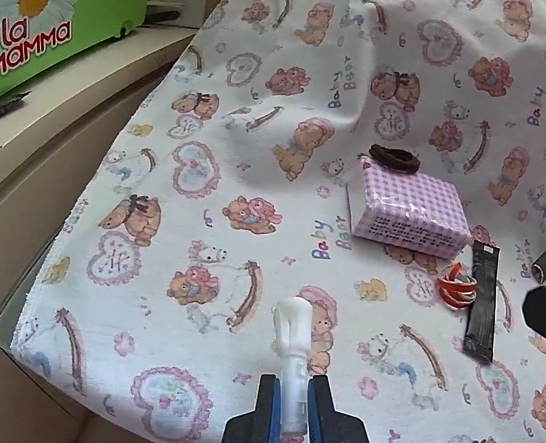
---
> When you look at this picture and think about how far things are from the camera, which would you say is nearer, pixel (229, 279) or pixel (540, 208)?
pixel (229, 279)
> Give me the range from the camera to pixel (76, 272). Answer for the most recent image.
15.2 cm
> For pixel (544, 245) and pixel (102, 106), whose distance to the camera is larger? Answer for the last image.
pixel (102, 106)
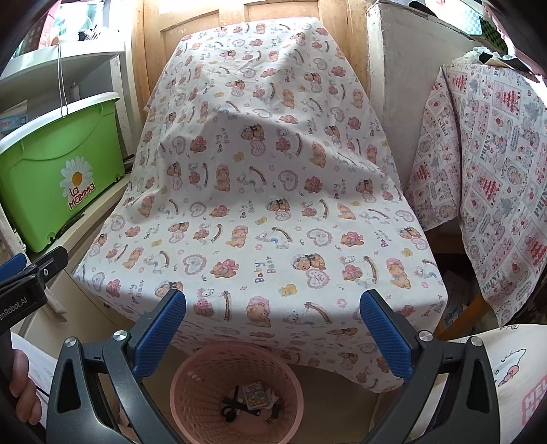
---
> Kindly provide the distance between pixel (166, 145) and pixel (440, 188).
58.7 cm
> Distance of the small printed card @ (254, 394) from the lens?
42.7 cm
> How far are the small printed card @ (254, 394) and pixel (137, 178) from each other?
62.0 cm
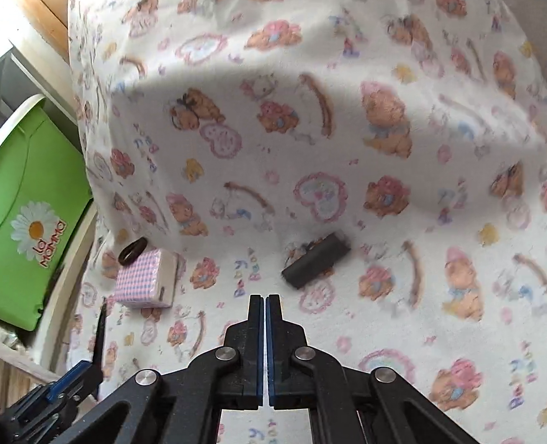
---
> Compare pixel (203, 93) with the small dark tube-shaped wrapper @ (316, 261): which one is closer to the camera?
pixel (203, 93)
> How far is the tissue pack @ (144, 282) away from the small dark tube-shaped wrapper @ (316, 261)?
15.8 cm
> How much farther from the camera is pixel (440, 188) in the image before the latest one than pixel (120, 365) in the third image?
15.1 cm
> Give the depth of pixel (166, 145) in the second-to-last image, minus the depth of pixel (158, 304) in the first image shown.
18.8 cm
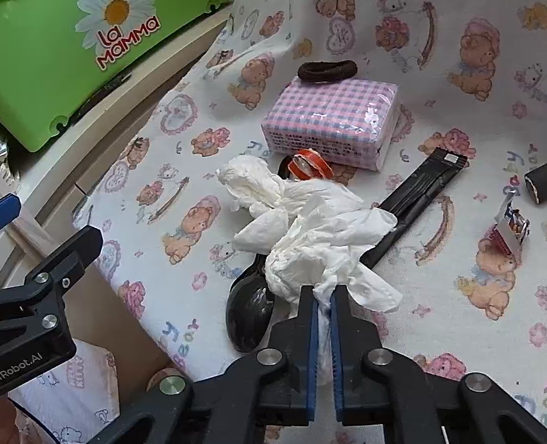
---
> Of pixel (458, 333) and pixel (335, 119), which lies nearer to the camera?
pixel (458, 333)
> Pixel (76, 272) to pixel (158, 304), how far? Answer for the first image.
4.3 cm
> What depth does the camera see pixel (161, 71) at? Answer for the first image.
37.9 cm
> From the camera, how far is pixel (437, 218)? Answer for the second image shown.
36.9 cm
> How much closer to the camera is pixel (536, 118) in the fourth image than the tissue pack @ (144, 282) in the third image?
8.8 cm
